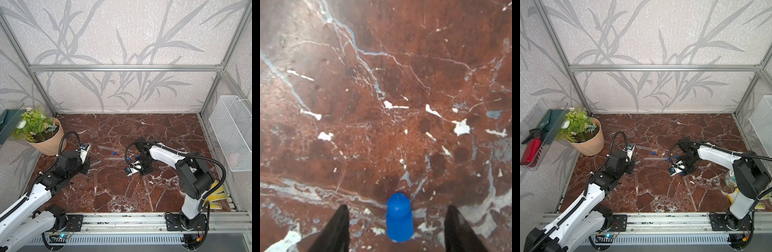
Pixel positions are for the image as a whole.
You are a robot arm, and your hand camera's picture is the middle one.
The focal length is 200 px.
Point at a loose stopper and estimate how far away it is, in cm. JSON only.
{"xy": [398, 220], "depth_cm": 11.8}
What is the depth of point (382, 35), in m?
0.11
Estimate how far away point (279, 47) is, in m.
0.11
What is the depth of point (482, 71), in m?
0.12
